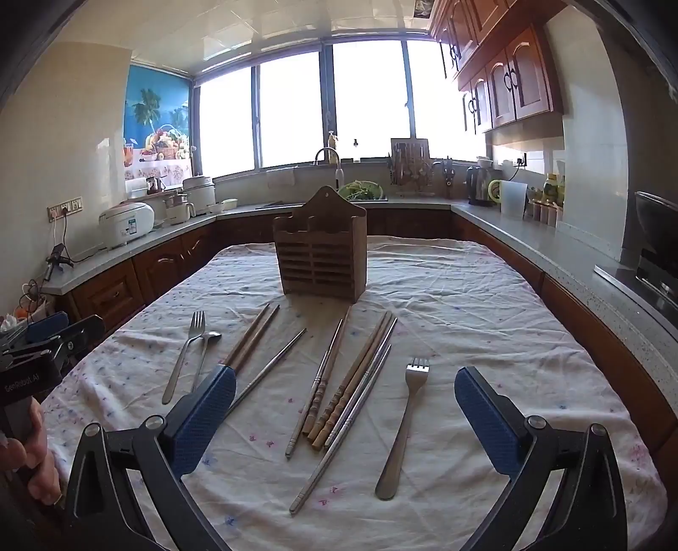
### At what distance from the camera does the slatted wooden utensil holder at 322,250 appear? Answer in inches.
Somewhere near 15.9 inches.

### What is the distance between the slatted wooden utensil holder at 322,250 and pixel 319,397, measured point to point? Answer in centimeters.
About 23.6 centimeters.

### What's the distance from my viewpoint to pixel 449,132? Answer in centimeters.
I'd estimate 167.1 centimeters.

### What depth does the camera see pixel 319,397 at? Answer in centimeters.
Estimated at 23.7 centimeters.

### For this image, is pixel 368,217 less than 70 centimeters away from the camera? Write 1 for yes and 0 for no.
0

